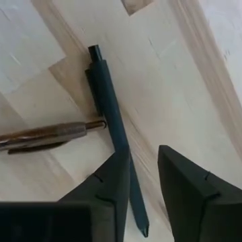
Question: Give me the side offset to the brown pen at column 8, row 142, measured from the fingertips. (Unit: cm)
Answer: 8.3 left

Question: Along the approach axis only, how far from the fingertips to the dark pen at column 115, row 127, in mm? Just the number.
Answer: 36

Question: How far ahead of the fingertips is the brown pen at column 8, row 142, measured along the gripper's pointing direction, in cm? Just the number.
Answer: 2.2

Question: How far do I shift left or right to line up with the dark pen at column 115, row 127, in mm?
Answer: 19 left

